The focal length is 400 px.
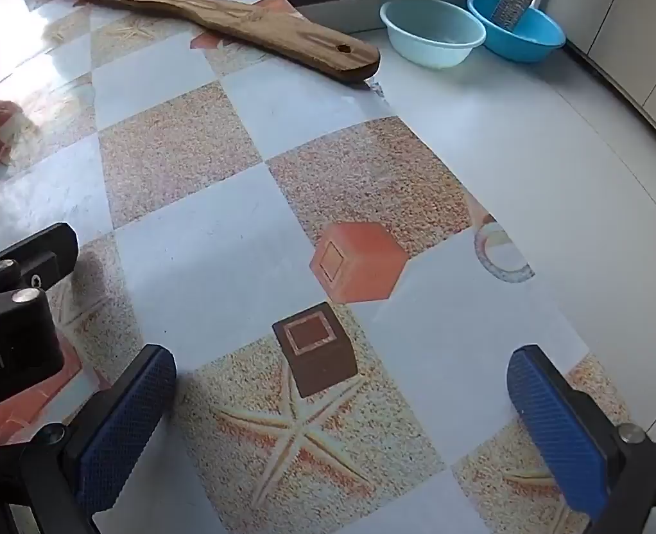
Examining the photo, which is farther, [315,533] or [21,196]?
[21,196]

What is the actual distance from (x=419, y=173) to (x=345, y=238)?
41 mm

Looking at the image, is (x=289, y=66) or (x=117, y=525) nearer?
(x=117, y=525)

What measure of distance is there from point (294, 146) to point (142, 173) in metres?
0.065

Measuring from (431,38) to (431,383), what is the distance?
1.330 meters

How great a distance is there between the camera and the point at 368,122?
159mm

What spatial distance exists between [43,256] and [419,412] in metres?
0.124

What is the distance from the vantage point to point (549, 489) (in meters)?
0.093

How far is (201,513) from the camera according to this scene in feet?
0.310

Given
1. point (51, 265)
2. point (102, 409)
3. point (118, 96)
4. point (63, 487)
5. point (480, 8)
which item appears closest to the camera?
point (63, 487)

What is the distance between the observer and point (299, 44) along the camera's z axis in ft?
0.563

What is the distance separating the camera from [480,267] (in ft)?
0.419

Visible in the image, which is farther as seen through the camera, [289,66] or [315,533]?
[289,66]

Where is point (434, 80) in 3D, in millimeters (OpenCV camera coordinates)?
(306, -530, 1011)

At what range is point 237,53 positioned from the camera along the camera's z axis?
7.18 inches

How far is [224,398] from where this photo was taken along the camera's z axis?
0.111 metres

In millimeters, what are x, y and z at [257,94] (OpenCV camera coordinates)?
(-33, -79, 167)

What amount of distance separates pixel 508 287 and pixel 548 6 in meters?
1.584

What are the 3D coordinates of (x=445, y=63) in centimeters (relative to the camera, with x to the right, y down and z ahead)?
(34.3, -59.0, 101.0)

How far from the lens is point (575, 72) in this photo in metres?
1.096

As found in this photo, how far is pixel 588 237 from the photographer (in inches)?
31.55

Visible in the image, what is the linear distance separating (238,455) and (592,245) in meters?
0.960

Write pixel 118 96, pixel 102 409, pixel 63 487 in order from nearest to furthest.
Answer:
pixel 63 487
pixel 102 409
pixel 118 96
